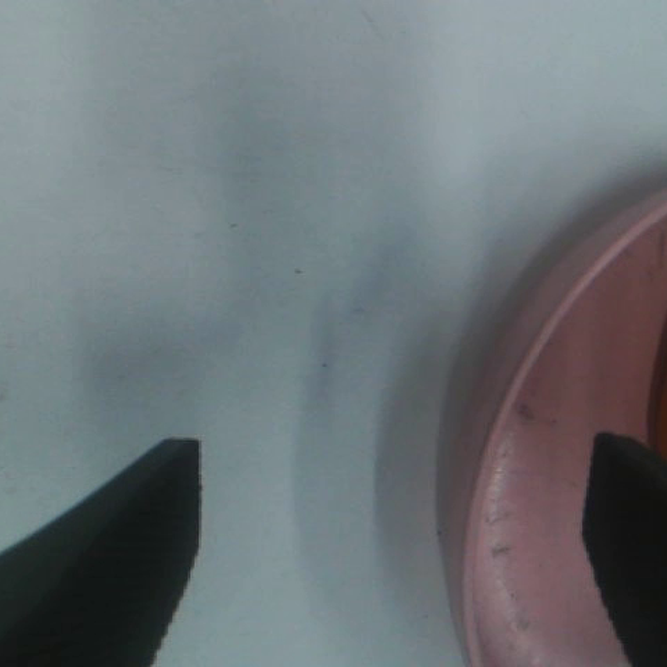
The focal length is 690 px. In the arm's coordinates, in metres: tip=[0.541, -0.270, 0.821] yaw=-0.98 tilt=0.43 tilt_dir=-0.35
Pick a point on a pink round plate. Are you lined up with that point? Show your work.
Pink round plate: at (571, 371)
Spot straight below the gripper: (312, 408)
Gap right in the image ≈ 0.071 m
Gap up in the image ≈ 0.005 m
Image right, in the arm's axes = (cos(yaw), sin(yaw)) = (cos(-0.98), sin(-0.98)) = (0.557, -0.830)
Image up, in the arm's axes = (-sin(yaw), cos(yaw)) = (0.830, 0.557)
Move = gap right × image right + gap up × image up = 0.071 × (0.557, -0.830) + 0.005 × (0.830, 0.557) = (0.044, -0.056) m
New position = tip + move = (0.541, -0.270) + (0.044, -0.056) = (0.585, -0.326) m
Length of the move = √(0.044² + (-0.056)²) = 0.071 m
Lined up (within 0.02 m)? 0.071 ≥ 0.02, so no
